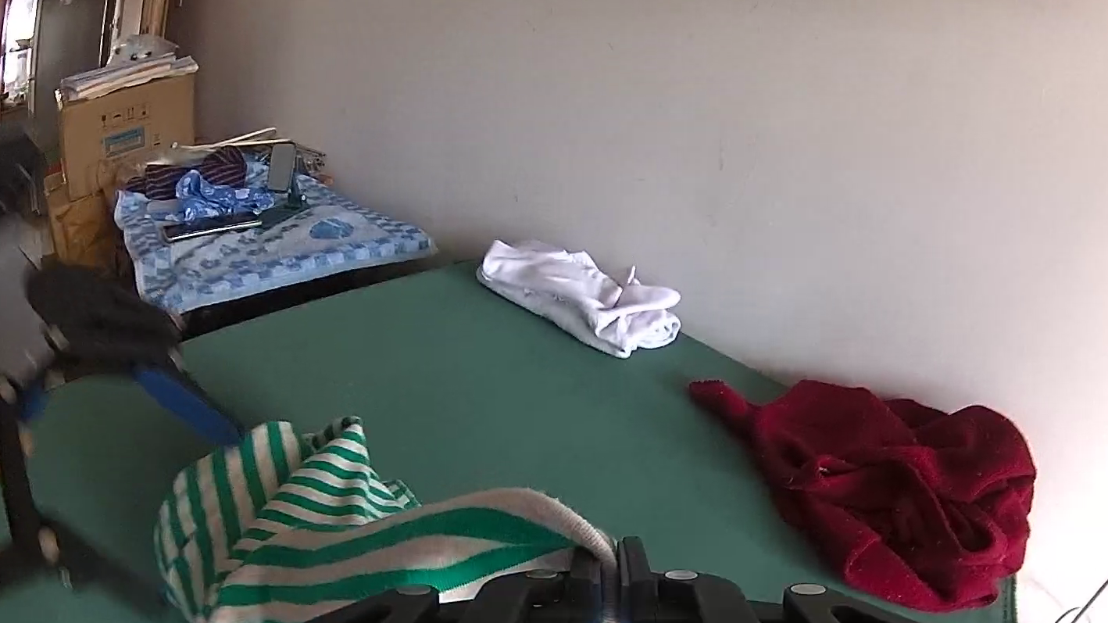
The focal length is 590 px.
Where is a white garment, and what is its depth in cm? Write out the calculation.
Pixel: (592, 294)
Edges: (493, 241), (673, 341)
Span in the image = √((673 - 493)² + (341 - 241)²) = 206 px
Actual span ≈ 26.5 cm
Distance = focal length × actual span / span in the image = 590 × 26.5 / 206 = 75.9 cm
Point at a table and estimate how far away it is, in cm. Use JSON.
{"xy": [452, 380], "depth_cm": 54.9}
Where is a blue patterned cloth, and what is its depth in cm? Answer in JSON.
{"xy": [256, 239], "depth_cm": 75.6}
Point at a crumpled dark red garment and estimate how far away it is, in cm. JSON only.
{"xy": [897, 489], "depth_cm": 46.2}
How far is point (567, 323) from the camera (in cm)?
66.9
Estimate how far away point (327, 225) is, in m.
0.836
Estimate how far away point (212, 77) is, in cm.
143.5
